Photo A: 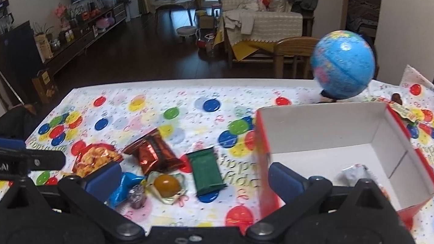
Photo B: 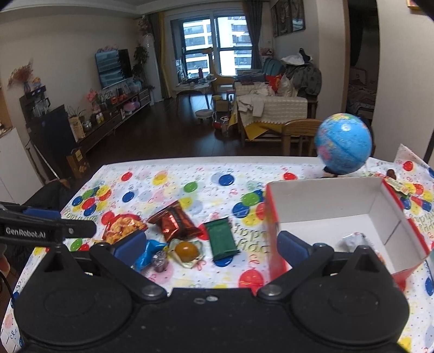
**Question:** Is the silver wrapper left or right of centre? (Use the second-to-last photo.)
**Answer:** right

